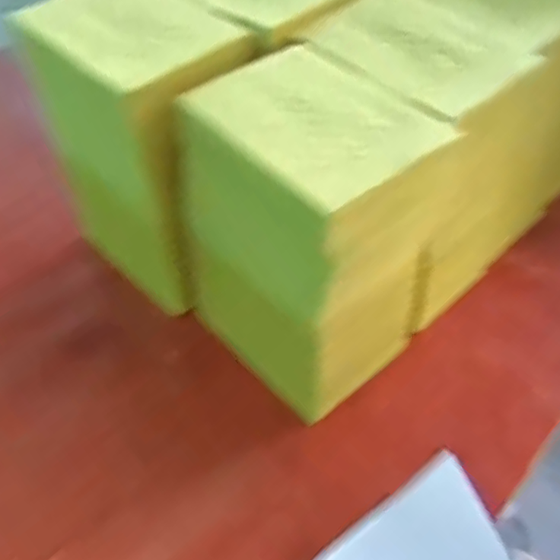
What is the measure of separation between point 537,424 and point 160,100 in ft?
1.366

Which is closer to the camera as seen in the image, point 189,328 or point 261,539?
point 261,539

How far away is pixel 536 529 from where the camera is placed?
1.386 meters

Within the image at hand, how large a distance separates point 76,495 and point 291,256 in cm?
26.0

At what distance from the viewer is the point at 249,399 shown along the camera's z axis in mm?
484

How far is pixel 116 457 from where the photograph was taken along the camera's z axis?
476 mm

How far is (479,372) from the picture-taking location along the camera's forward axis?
0.525m

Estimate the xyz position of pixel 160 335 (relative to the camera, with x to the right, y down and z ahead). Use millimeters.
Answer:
(-109, 50, 534)

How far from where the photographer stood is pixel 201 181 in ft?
1.391

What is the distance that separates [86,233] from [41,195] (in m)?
0.076

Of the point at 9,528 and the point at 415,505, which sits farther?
the point at 9,528

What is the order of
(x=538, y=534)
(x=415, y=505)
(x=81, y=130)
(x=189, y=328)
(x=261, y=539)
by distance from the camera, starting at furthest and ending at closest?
(x=538, y=534) → (x=189, y=328) → (x=81, y=130) → (x=261, y=539) → (x=415, y=505)

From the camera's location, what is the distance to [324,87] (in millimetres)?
408

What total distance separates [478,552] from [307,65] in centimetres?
32.5

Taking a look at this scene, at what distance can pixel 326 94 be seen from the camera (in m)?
0.402

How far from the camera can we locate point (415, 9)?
18.17 inches

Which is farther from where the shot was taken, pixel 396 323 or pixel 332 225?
pixel 396 323

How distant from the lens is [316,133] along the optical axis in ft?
1.248

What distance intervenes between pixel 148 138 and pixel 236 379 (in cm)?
20.9

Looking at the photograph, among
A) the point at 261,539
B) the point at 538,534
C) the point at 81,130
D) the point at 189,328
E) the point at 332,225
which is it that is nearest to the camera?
the point at 332,225

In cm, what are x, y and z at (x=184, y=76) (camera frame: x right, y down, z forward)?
(-6.7, -14.3, 41.3)

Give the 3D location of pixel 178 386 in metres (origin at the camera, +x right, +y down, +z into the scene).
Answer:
(-0.087, 0.091, 0.502)

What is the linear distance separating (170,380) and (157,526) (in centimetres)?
11.8
